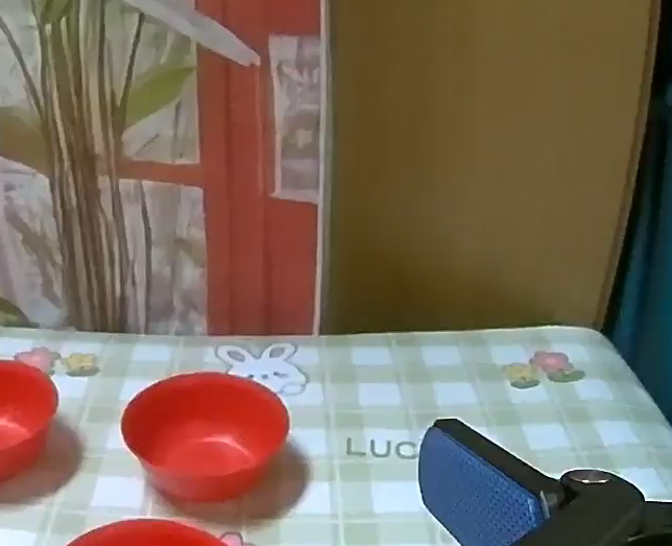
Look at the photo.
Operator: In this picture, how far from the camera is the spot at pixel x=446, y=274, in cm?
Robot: 80.3 cm
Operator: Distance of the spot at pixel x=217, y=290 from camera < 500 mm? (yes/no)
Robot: no
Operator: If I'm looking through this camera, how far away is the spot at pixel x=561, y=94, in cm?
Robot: 70.8 cm
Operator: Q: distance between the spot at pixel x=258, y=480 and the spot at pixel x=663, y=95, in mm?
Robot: 513 mm
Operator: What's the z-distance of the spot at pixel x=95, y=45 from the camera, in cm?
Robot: 62.7 cm
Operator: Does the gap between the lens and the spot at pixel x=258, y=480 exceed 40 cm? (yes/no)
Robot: yes
